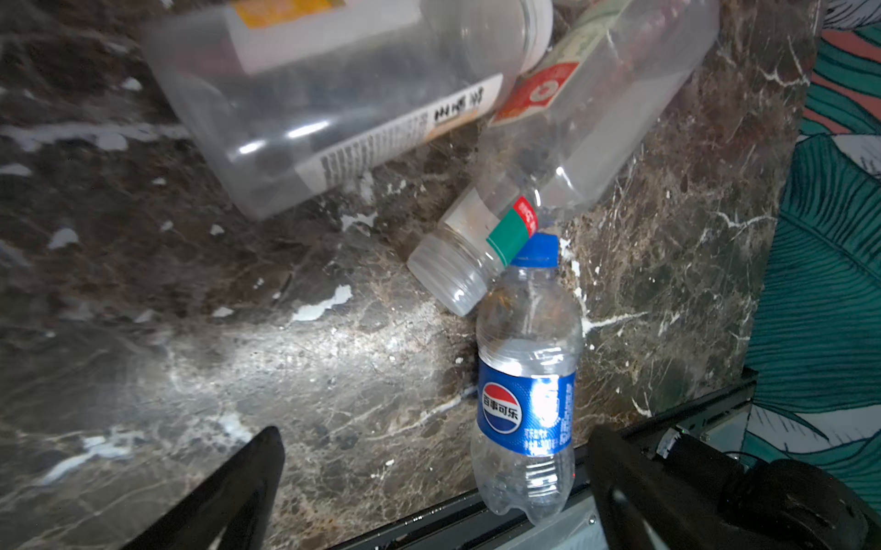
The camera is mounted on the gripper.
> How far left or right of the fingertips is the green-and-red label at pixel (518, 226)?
right: 4.0 centimetres
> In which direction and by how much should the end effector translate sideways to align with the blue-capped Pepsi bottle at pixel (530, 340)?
right: 5.2 centimetres
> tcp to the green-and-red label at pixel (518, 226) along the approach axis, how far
approx. 7.6 centimetres
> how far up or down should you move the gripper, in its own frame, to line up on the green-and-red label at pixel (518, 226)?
up: 3.8 centimetres
